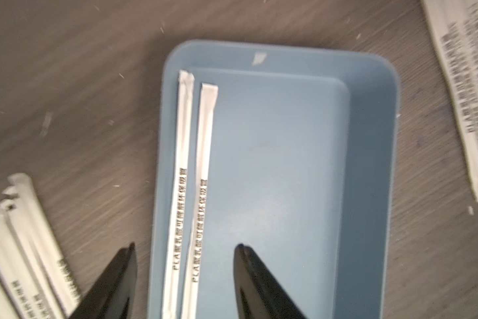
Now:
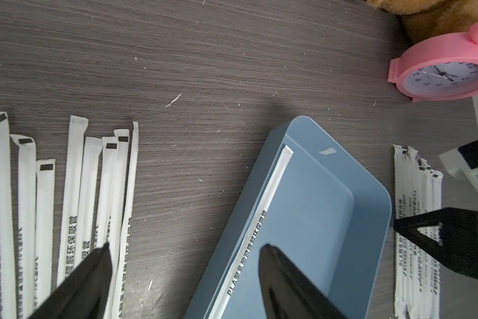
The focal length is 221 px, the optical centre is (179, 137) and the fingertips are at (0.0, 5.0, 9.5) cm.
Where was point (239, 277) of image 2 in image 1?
[200, 261]
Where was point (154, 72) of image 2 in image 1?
[13, 108]
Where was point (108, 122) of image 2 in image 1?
out of view
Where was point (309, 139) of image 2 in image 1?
[225, 58]
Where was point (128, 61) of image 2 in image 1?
out of view
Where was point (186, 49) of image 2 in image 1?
[29, 58]
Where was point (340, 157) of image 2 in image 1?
[281, 56]
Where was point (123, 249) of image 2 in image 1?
[66, 288]
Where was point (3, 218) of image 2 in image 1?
out of view
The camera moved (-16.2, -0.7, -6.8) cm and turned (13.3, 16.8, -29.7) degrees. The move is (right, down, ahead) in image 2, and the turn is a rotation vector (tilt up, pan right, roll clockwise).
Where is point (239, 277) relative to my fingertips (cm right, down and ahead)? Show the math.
Match in image 1: (200, 261)
Lens distortion: small
Without the rotation = (200, 261) rotated by (-13.3, -16.8, 29.7) degrees = (37, 323)
Shift in x = 37 - 239 = -202 px
Pixels from centre = 37 - 179 = -142 px
Depth = (focal length * move right - pixels from centre * move ahead) / shift = (221 * (-16.2) - (-142) * (-6.8)) / (-202) = (-3580.2 - 965.6) / (-202) = -4545.8 / (-202) = 22.5 cm
Right of the camera: about 6.1 cm
Down from the camera: about 13.3 cm
Offset = (right, down, depth) - fingertips = (6.1, 13.3, 22.5) - (0.0, 5.0, 9.5) = (6.1, 8.3, 13.0) cm
Between the fingers? no
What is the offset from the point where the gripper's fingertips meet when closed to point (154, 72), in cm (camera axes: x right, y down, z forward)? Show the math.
Match in image 1: (13, 108)
Lens distortion: small
Without the rotation = (13, 108) rotated by (-13.3, -16.8, 29.7) degrees = (-66, 40)
Shift in x = -66 - 154 = -220 px
Pixels from centre = -66 - 179 = -245 px
Depth = (focal length * move right - pixels from centre * move ahead) / shift = (221 * (-16.2) - (-245) * (-6.8)) / (-220) = (-3580.2 - 1666) / (-220) = -5246.2 / (-220) = 23.8 cm
Right of the camera: about -2.6 cm
Down from the camera: about -6.5 cm
Offset = (right, down, depth) - fingertips = (-2.6, -6.5, 23.8) - (0.0, 5.0, 9.5) = (-2.6, -11.5, 14.3) cm
Between the fingers? no
